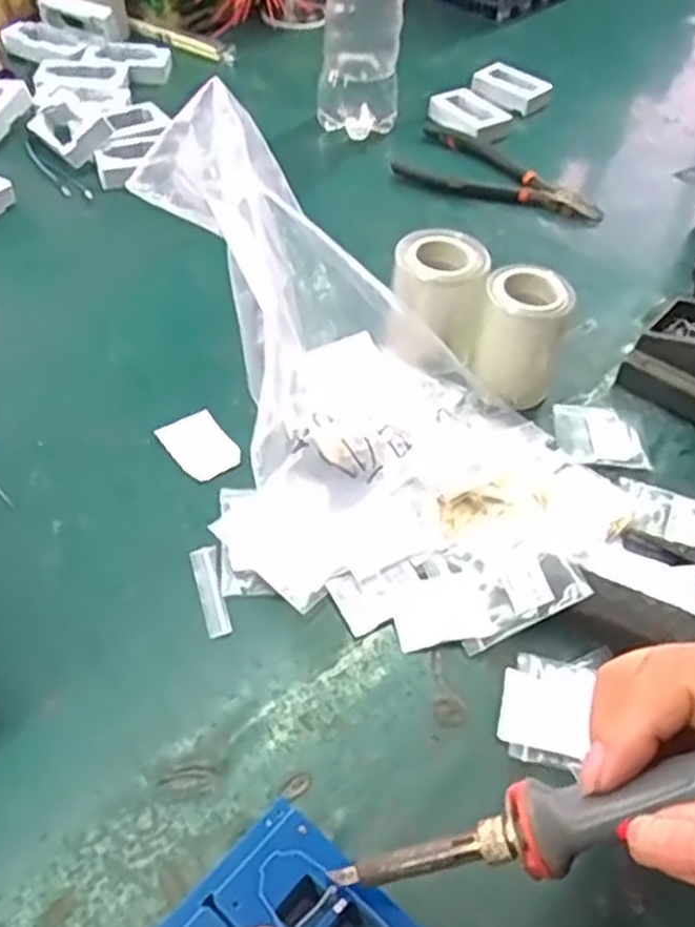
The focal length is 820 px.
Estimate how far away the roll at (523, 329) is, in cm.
45.3
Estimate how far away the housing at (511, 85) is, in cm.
71.8
